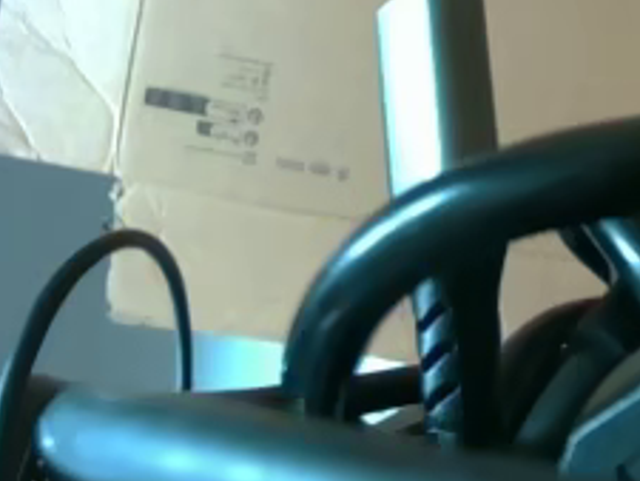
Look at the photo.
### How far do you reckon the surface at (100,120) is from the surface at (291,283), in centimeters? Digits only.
27

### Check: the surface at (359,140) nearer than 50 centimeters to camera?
Nope.

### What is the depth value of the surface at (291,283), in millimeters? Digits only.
1062

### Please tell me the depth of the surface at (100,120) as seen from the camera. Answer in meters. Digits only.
1.07

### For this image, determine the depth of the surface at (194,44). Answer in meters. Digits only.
1.05

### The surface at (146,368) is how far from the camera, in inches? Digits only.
143

